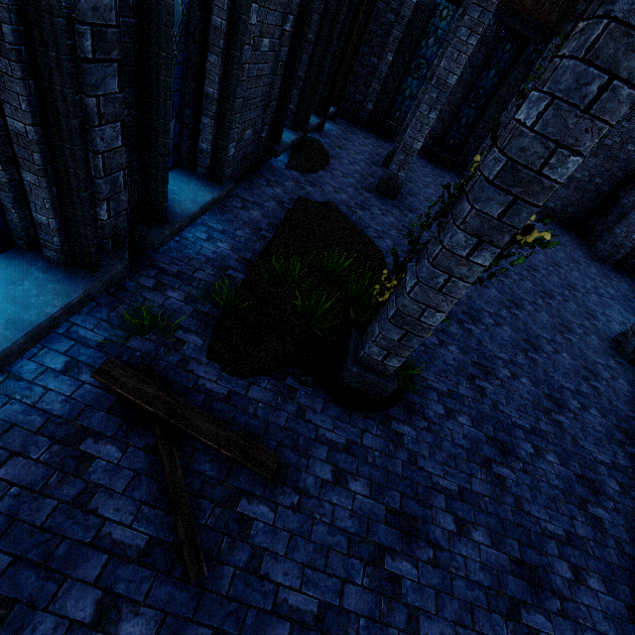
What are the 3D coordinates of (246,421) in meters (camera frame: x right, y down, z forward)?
(-0.78, 1.14, 3.50)

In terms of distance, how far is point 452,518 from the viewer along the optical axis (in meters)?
3.57

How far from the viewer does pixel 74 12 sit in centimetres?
234

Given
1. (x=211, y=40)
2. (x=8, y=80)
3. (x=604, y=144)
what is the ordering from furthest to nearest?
(x=604, y=144) > (x=211, y=40) > (x=8, y=80)

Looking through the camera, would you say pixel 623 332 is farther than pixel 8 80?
Yes

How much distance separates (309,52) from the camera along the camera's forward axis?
8039 millimetres

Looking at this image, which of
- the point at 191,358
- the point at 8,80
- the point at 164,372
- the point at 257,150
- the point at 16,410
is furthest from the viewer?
the point at 257,150

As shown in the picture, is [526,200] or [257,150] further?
[257,150]

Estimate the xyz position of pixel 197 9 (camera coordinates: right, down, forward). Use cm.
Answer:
(-153, -393, 405)

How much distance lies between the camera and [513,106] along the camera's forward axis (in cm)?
1416

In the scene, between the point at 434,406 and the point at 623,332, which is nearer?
the point at 434,406

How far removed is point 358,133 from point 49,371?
1555 cm

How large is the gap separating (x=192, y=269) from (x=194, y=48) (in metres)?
2.99

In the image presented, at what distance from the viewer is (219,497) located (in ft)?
9.58

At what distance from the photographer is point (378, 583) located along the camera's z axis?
2.89 metres

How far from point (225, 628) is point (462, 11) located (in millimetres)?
14286

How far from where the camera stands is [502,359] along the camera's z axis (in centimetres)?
611

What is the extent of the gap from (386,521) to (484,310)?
18.1 ft

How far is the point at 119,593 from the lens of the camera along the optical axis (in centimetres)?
229

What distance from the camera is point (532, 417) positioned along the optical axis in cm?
525

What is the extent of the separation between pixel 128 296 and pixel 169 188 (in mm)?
1902

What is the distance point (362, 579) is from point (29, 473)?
2973 millimetres

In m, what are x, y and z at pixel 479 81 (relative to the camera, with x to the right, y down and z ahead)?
(7.29, -10.59, 14.27)
